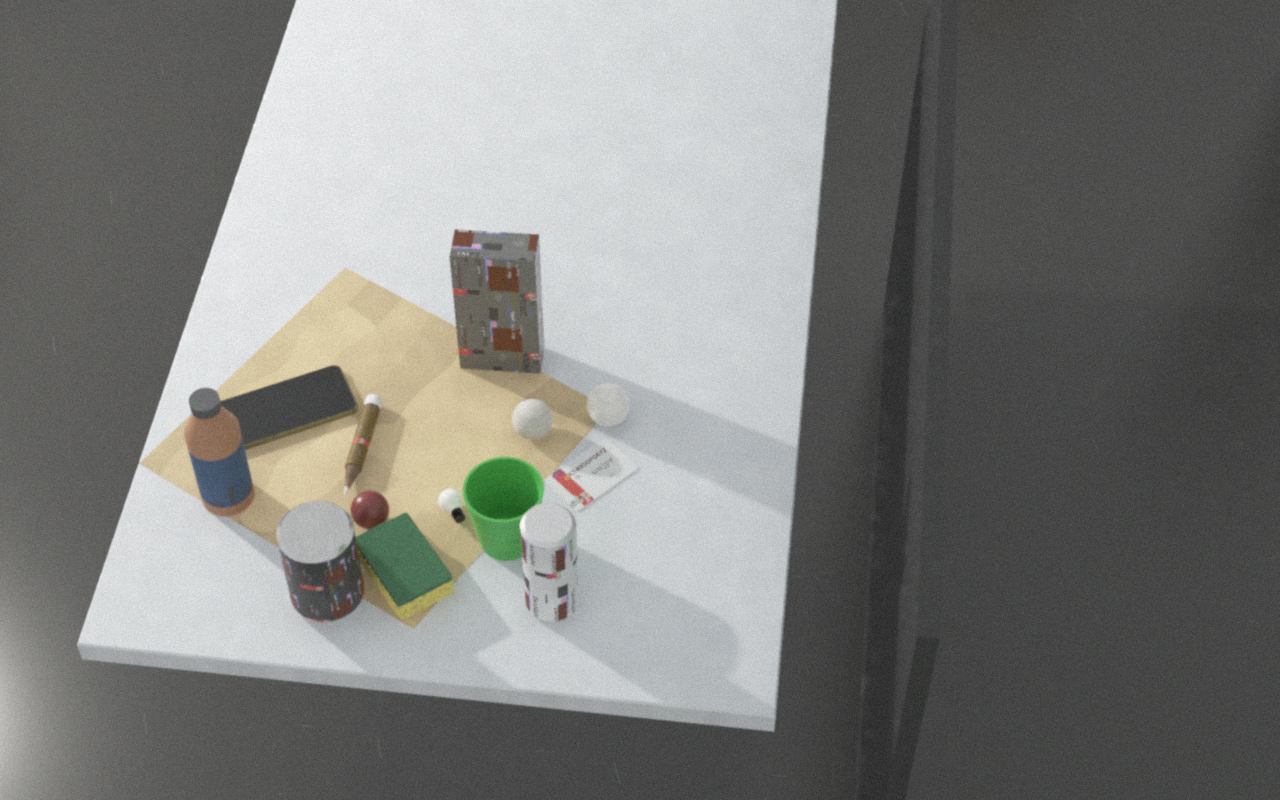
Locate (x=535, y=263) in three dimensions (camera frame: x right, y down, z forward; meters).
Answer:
(-0.107, -0.139, 2.112)

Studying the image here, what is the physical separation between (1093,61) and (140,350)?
65.35 inches

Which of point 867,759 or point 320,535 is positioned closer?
point 320,535

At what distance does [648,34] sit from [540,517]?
86.4 cm

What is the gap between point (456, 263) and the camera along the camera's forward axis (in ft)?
6.95

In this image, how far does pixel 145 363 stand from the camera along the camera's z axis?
3091 mm

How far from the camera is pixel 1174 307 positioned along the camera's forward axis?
317.2 cm

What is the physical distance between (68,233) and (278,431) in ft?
4.04

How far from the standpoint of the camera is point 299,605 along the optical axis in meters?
2.03

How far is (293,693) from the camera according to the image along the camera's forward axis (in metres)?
2.73

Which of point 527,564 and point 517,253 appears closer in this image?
point 527,564

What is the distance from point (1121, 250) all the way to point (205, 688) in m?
1.55

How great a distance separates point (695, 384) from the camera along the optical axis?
2237mm

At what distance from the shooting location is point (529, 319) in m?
2.18

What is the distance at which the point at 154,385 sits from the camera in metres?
3.06

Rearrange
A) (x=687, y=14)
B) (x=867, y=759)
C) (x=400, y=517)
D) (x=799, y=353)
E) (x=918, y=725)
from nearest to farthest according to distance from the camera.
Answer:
(x=918, y=725) → (x=400, y=517) → (x=799, y=353) → (x=867, y=759) → (x=687, y=14)

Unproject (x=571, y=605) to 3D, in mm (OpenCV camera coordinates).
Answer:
(-67, 202, 2032)
